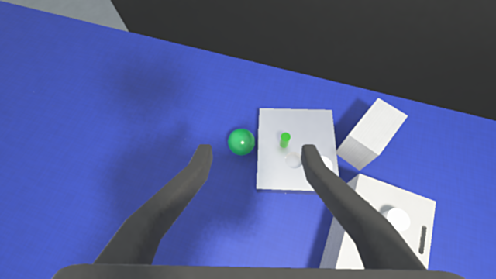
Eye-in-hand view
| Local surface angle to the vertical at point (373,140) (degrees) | 90 |
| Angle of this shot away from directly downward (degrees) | 24 |
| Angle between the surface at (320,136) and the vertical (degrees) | 90 |
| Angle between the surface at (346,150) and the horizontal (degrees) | 90 |
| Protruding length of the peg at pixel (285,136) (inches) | 1 |
